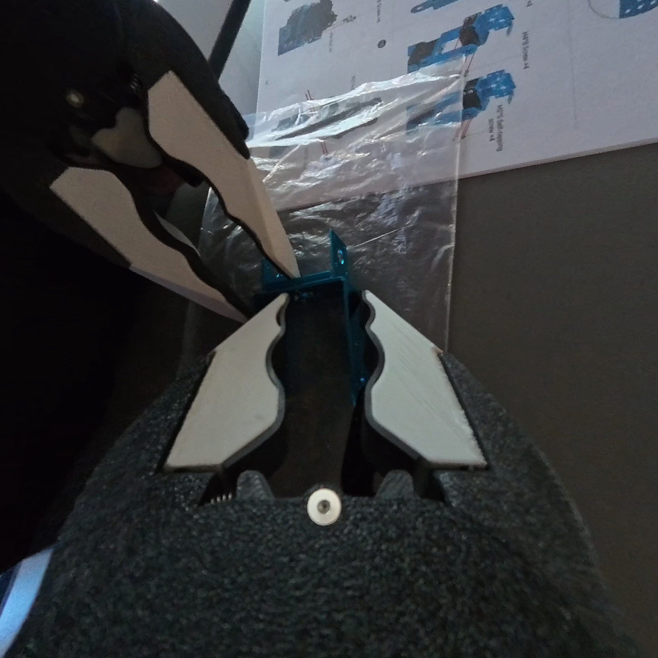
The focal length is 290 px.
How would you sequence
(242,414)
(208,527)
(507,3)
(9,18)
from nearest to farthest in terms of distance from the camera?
(208,527) < (242,414) < (9,18) < (507,3)

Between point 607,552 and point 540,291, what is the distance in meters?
0.10

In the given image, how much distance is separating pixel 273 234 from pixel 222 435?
0.335ft

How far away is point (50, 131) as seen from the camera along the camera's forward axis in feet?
0.36

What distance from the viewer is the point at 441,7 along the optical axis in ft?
0.54

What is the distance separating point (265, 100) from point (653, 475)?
29.9 centimetres

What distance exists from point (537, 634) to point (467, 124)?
192 millimetres

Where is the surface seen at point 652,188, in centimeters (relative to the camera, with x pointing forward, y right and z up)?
(11.8, 13.3, 5.8)

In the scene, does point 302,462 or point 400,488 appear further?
point 302,462

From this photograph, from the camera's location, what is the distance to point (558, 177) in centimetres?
13.1

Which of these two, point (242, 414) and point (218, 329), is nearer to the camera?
point (242, 414)

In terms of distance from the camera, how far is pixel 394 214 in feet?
0.53

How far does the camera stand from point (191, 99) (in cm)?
11.6

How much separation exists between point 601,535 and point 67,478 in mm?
342

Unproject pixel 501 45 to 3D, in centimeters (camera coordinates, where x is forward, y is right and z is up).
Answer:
(14.9, 9.0, 14.9)

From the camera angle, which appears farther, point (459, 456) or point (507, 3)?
point (507, 3)

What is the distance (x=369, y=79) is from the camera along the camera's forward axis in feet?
0.58

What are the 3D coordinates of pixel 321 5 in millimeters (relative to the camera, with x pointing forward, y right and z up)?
(199, -6, 231)

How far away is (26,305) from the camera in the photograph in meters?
0.17

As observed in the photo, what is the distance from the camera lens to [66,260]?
19.0cm

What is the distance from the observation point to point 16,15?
0.312 feet

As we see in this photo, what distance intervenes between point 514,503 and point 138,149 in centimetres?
19.5

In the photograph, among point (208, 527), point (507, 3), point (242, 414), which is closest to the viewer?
point (208, 527)
